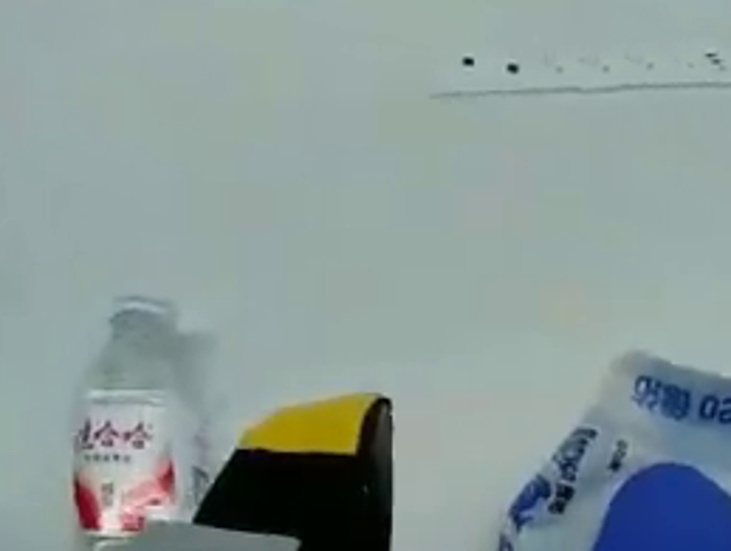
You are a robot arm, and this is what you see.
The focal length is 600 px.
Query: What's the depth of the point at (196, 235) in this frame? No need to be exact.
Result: ~32 centimetres
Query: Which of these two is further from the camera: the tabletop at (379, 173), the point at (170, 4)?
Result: the point at (170, 4)
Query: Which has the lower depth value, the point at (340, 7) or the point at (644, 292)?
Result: the point at (644, 292)
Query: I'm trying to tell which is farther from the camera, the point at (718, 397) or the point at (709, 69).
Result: the point at (709, 69)
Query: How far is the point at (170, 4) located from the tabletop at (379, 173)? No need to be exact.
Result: ~27 centimetres
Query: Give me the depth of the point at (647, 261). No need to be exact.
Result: ~30 centimetres
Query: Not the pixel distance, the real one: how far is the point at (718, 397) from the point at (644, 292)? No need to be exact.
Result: ~8 centimetres
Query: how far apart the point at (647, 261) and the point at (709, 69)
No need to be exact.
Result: ~24 centimetres
